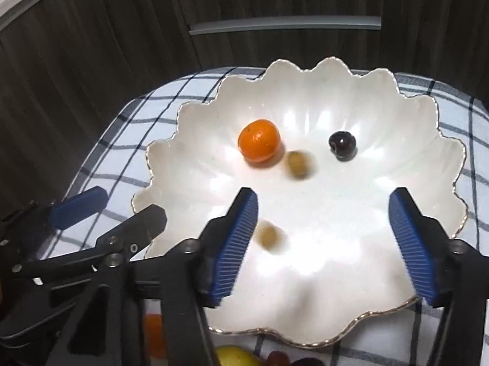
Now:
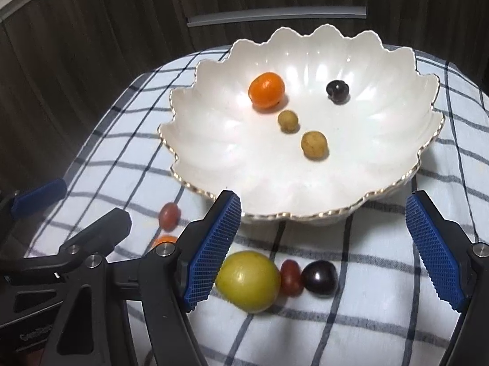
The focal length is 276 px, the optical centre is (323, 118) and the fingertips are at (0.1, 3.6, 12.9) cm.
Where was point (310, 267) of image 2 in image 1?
[297, 364]
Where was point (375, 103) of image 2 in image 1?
[387, 161]
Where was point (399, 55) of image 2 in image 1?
[417, 105]
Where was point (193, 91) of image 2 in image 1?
[174, 142]
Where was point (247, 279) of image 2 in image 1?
out of view
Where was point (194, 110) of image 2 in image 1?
[176, 165]
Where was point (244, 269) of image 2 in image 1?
[229, 365]
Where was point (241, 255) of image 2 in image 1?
[226, 349]
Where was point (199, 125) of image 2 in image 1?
[182, 183]
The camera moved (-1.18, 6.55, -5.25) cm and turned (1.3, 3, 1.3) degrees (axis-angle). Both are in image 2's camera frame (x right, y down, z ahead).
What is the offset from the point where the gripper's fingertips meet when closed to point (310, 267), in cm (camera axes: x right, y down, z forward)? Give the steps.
In image 1: (297, 364)
Lens distortion: too large to triangulate
Depth ≈ 18.0 cm
Right of the camera ≈ -0.9 cm
Down from the camera ≈ 10.8 cm
From the fingertips = (right, down, depth) - fingertips = (-0.9, 10.8, 18.0) - (0.1, 3.6, 12.9) = (-1.0, 7.2, 5.1) cm
Between the fingers? no
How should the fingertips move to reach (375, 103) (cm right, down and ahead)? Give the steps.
In image 1: (387, 161)
Lens distortion: small
Without the rotation = (387, 161) rotated by (-1.3, -3, -1.3) degrees = (373, 166)
Disparity in y = 166 - 103 = 63 px
Pixels from centre = 166 - 118 = 48 px
Depth = (focal length × move down - pixels from centre × move ahead) / disparity = (276 × 6.55 - 48 × (-5.25)) / 63 = (1807.8 - (-252)) / 63 = 2059.8 / 63 = 32.7 cm
Right of the camera ≈ 6.4 cm
Down from the camera ≈ -1.9 cm
From the fingertips = (right, down, depth) - fingertips = (6.4, -1.9, 32.7) - (0.1, 3.6, 12.9) = (6.3, -5.5, 19.8) cm
Between the fingers? no
